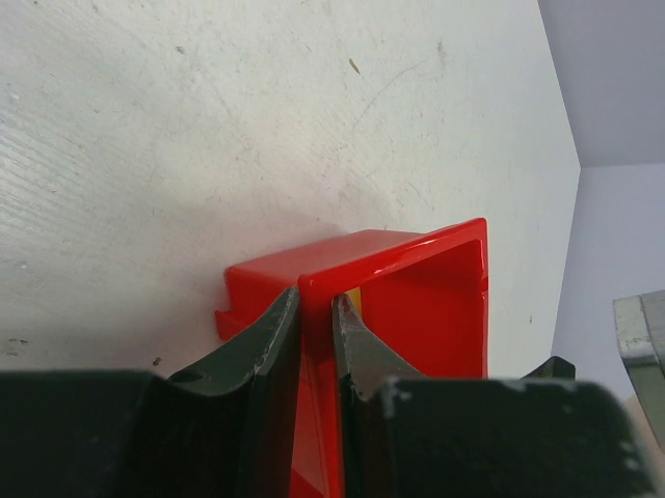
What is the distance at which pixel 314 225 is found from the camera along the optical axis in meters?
0.243

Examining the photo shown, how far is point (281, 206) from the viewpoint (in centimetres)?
22.2

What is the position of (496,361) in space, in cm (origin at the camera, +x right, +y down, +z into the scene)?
(21.1, 13.7, 51.6)

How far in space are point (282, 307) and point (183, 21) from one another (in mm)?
134

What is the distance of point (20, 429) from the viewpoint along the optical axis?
3.1 cm

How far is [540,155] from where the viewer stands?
0.616 meters

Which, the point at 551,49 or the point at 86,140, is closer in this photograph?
the point at 86,140

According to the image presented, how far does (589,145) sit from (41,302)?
94.3 centimetres

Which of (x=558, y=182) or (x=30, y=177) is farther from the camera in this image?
(x=558, y=182)

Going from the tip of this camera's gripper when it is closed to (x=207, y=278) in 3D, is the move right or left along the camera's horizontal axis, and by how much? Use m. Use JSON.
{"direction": "left", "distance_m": 0.052}

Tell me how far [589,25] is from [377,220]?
1.737ft

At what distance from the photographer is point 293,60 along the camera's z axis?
222mm

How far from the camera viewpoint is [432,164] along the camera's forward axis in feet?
1.151

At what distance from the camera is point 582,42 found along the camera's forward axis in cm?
60.2

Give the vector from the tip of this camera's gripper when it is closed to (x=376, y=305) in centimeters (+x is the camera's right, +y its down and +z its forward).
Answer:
(3.6, 1.7, 12.3)

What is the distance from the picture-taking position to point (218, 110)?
0.618 feet

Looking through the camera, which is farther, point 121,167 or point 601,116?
point 601,116

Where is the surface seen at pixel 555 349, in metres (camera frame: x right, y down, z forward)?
(0.437, 0.186, 0.787)

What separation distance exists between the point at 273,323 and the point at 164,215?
9.1 centimetres

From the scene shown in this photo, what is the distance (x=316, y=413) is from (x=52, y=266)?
0.348ft

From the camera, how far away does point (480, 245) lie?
0.696 feet

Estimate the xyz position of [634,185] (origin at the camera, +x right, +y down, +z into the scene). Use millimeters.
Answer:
(611, -138, 811)

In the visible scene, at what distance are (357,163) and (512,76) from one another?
0.342 metres

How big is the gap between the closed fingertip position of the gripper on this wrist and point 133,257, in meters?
0.077

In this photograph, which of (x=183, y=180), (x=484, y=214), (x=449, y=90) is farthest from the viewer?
(x=484, y=214)

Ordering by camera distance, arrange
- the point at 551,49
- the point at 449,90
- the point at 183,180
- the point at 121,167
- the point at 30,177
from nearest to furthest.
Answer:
the point at 30,177, the point at 121,167, the point at 183,180, the point at 449,90, the point at 551,49

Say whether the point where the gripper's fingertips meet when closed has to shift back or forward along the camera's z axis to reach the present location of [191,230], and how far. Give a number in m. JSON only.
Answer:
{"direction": "forward", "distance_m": 0.033}
